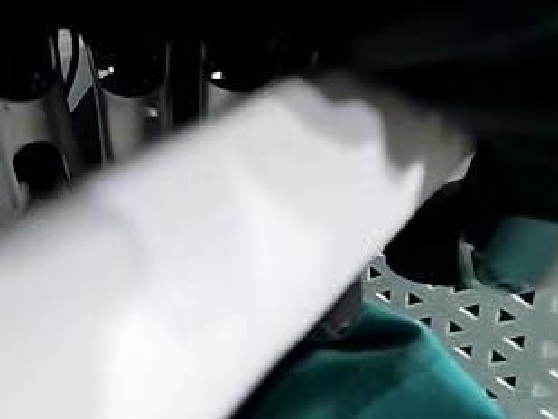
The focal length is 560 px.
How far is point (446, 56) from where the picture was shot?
2.68 inches

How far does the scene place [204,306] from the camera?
0.060 m

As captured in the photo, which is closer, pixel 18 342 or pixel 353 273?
pixel 18 342

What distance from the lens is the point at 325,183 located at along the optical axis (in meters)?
0.075

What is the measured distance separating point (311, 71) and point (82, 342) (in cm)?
4.6

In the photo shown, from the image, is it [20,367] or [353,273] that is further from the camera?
[353,273]

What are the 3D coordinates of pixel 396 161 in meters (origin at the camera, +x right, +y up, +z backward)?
(0.016, 0.007, -0.084)

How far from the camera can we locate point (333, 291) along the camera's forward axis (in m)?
0.075

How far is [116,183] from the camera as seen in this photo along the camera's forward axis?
0.064m

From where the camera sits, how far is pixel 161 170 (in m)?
0.065

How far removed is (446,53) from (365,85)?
1.5cm

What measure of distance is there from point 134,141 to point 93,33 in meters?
0.018

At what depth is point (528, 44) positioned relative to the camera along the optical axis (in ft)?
0.207

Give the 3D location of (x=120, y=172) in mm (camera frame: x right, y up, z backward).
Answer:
(-19, 4, -65)

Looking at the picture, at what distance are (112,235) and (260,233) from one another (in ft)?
0.058

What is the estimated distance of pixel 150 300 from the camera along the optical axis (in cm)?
5.7

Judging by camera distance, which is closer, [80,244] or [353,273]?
[80,244]

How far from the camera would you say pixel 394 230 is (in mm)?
81

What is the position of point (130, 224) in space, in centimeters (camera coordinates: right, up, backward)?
(-1.6, -0.2, -6.0)

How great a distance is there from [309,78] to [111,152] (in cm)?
3.7

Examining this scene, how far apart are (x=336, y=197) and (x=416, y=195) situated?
0.053 ft
